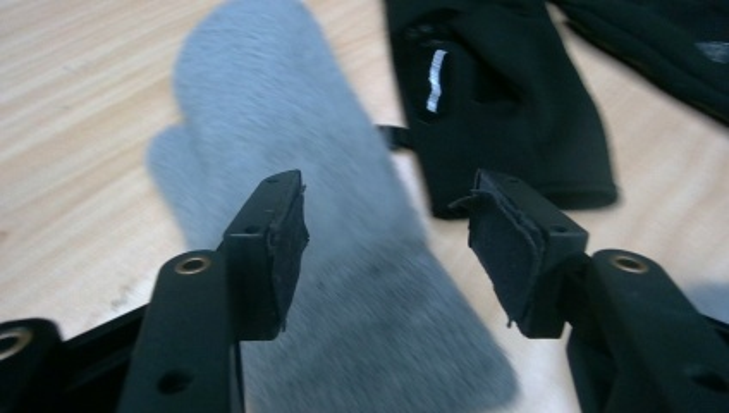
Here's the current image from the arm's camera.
pixel (526,394)-the white tag at pixel (435,71) closer to camera = Pixel (526,394).
pixel (626,279) depth (from camera) = 66 mm.
viewer distance to pixel (220,121) = 182 mm.
pixel (637,98) z-depth = 196 mm.
pixel (86,16) vs pixel (157,193) closest = Pixel (157,193).
Distance (pixel (86,16), the white tag at pixel (435,71)) = 218 mm.
